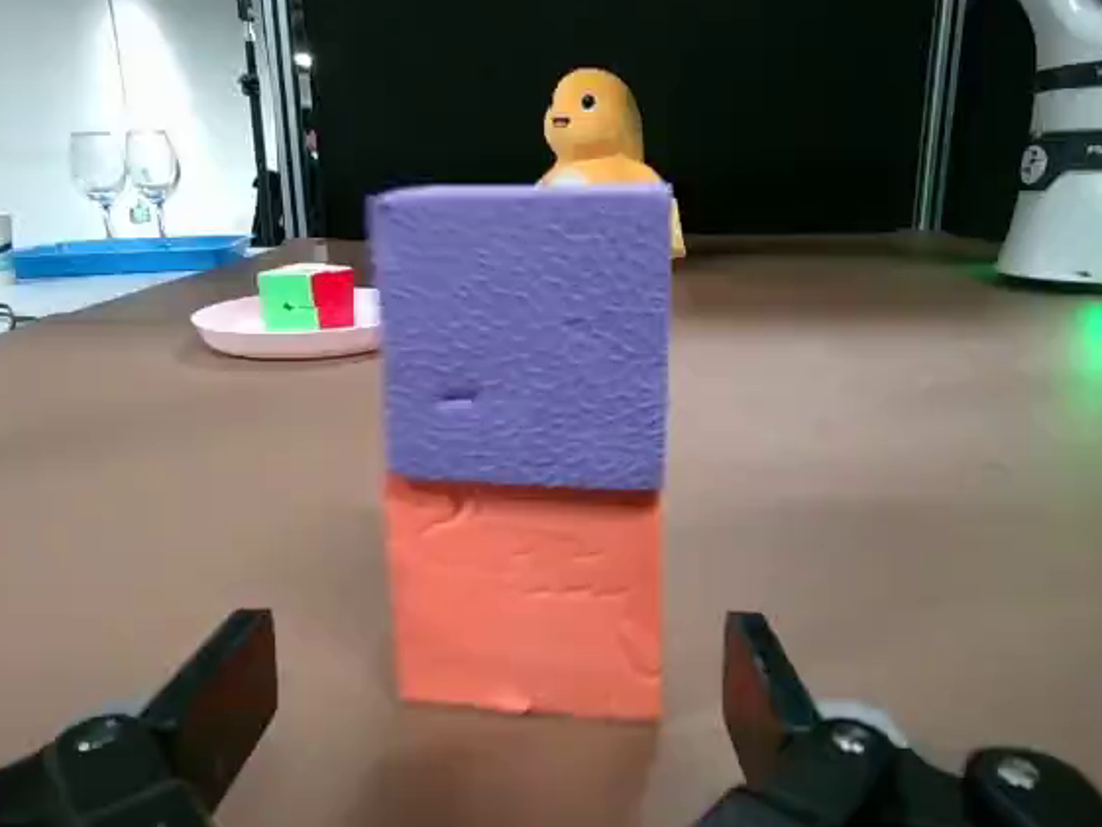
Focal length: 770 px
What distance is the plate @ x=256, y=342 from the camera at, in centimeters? Its depth is about 51.8 cm.
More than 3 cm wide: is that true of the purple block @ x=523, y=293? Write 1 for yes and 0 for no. 1
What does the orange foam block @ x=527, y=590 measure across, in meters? 0.062 m
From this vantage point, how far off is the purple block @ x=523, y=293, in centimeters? I'd say 15.3 cm.
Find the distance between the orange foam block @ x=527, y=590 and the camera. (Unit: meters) Looks like 0.174 m.
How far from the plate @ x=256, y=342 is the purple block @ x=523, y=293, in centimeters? Roughly 41.2 cm.
